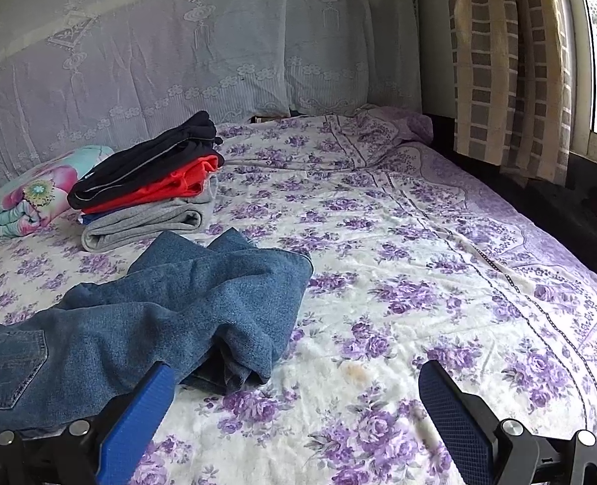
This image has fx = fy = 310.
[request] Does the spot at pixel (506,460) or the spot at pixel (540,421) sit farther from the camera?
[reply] the spot at pixel (540,421)
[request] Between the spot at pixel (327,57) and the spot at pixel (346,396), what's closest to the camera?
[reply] the spot at pixel (346,396)
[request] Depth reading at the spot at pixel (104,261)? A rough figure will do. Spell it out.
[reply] three hundred eighty-six millimetres
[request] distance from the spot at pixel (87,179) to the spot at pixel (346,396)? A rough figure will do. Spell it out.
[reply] four hundred ninety-three millimetres
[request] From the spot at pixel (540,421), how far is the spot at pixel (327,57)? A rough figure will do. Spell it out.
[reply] nine hundred fifty-three millimetres
